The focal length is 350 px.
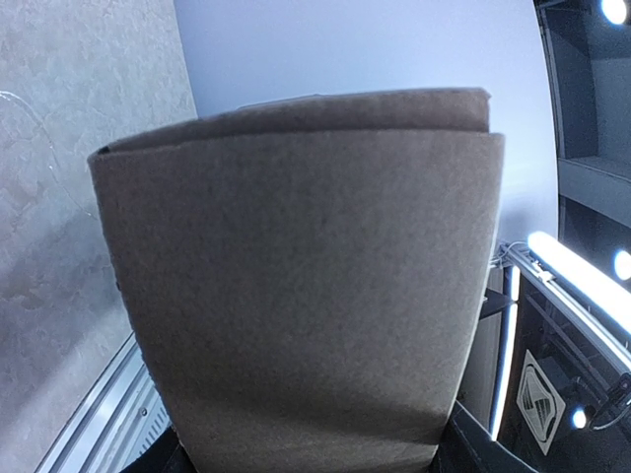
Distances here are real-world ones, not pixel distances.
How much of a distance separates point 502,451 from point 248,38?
882mm

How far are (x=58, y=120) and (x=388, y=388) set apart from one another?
0.409 metres

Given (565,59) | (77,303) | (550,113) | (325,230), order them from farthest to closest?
(565,59) → (550,113) → (77,303) → (325,230)

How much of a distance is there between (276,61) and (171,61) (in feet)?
0.841

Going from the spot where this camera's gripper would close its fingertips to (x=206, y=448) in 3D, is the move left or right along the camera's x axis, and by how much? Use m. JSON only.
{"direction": "left", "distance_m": 0.027}

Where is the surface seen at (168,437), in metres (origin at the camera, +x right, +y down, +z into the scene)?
(-0.035, 0.047, 0.068)

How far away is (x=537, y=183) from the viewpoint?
2.828 ft

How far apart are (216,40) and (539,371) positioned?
4.181m

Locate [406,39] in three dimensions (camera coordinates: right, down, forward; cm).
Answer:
(21.8, -47.9, 73.5)

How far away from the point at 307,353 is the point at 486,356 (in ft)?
13.537

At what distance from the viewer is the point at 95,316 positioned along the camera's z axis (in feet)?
1.044

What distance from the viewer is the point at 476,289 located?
62 mm

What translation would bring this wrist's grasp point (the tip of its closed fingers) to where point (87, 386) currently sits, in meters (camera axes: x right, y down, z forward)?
(-0.232, 0.100, 0.181)

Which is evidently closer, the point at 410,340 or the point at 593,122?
the point at 410,340

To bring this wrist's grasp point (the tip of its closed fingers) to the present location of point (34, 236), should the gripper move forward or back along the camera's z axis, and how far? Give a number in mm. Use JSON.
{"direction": "forward", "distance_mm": 156}

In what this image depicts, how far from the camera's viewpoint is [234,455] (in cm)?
7.1

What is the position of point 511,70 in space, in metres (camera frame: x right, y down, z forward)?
(0.515, -0.442, 0.751)

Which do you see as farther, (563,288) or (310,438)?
(563,288)

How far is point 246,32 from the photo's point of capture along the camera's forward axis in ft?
2.399

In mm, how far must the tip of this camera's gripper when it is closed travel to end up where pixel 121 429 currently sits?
338

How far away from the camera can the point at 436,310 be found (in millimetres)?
62

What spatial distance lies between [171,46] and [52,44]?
1.274 ft

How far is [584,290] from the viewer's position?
0.568 meters

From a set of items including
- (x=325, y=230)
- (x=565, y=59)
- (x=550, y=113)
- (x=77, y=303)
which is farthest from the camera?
(x=565, y=59)

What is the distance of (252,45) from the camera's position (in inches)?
29.25

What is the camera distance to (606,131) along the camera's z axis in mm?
2371
